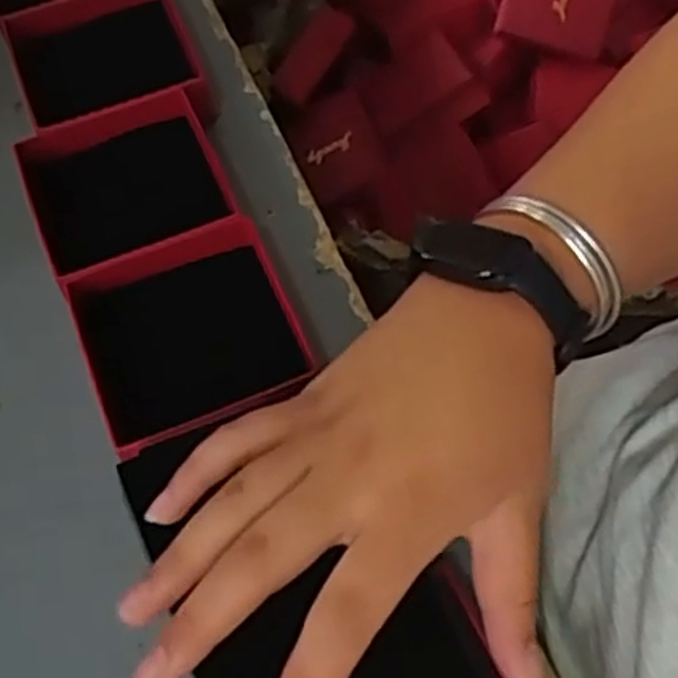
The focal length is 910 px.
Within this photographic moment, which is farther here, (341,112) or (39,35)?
(341,112)

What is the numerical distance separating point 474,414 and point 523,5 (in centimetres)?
58.7

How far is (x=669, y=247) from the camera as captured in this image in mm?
337

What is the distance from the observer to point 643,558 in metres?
0.33

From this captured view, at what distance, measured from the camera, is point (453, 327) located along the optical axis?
0.30 m

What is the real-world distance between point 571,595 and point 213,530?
6.46 inches

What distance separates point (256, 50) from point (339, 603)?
0.60 m

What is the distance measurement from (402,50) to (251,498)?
1.943 feet

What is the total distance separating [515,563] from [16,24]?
1.251 ft

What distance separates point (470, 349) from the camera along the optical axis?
0.29m

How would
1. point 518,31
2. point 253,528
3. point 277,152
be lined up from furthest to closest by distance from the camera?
1. point 518,31
2. point 277,152
3. point 253,528

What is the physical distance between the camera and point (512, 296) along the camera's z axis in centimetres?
29.5

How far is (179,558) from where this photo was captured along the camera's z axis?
27.4 cm

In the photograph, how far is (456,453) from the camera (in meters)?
0.27

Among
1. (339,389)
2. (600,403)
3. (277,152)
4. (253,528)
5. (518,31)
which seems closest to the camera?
(253,528)

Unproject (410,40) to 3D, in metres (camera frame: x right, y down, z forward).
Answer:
(0.062, -0.262, 0.784)

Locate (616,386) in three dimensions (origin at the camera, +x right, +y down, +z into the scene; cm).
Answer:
(12.1, 2.0, 39.7)

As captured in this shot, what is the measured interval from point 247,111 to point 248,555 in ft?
0.95

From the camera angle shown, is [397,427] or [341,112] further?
[341,112]

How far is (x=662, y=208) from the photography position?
336mm

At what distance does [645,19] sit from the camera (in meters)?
0.84

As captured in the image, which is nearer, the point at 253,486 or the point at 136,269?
the point at 253,486

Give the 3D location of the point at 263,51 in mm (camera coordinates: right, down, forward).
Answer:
(-65, -244, 761)
